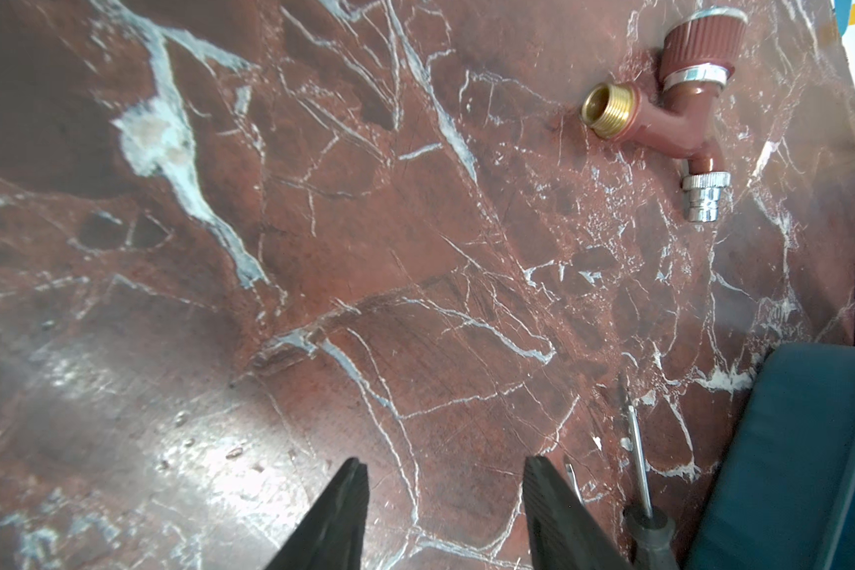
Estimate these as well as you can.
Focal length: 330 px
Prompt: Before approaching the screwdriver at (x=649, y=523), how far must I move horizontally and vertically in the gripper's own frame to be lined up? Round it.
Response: To center the screwdriver at (x=649, y=523) on the tool axis, the gripper moves 12 cm to the right and 12 cm down.

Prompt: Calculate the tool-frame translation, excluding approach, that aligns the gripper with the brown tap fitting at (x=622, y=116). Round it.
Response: It's 9 cm to the right and 8 cm up.

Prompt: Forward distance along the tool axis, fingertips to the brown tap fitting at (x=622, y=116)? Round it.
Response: Close to 13 cm.

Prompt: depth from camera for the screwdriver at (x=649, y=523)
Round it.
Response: Roughly 20 cm from the viewpoint.

